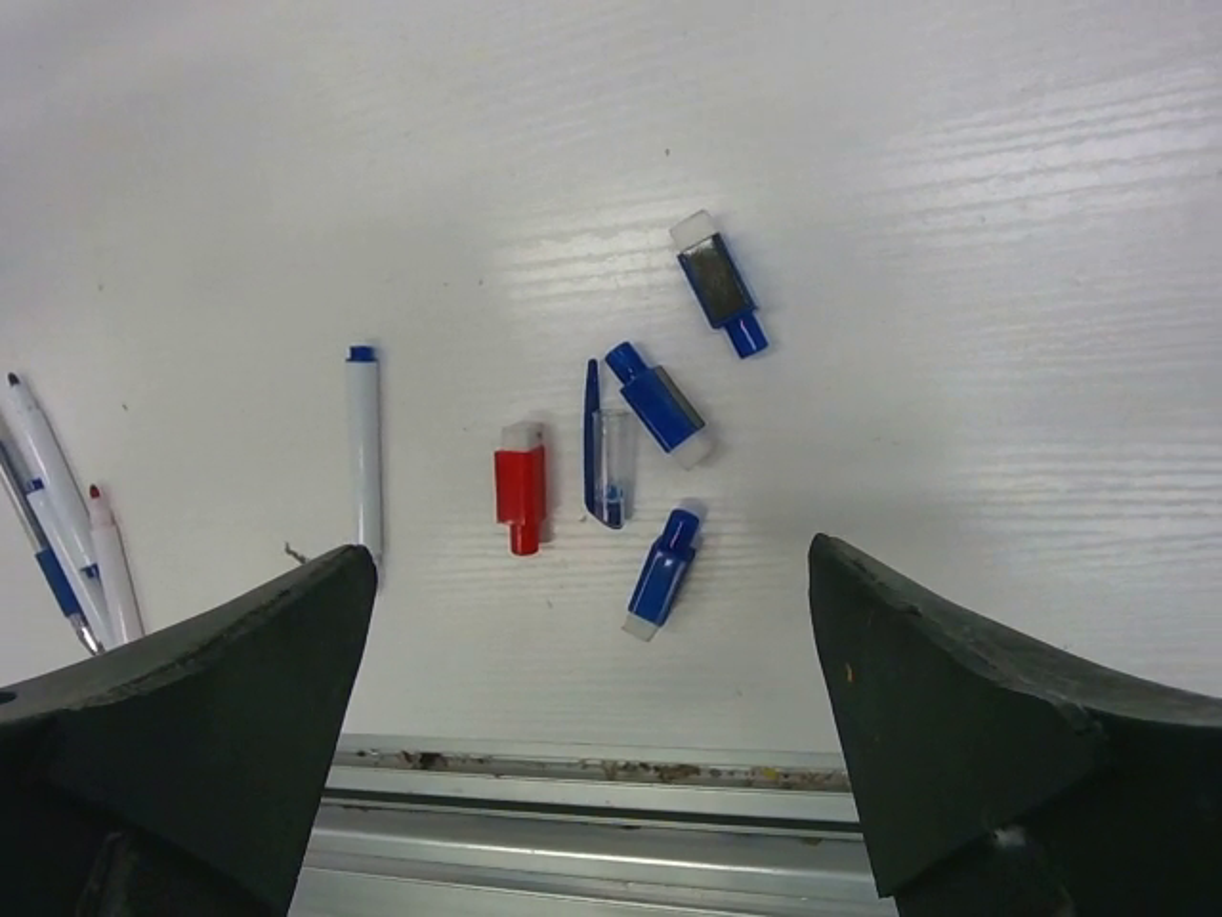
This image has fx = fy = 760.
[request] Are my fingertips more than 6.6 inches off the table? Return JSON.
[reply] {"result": false}
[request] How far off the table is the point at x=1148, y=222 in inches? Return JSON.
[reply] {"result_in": 0.0}
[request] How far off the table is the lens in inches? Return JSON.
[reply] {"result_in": 8.5}
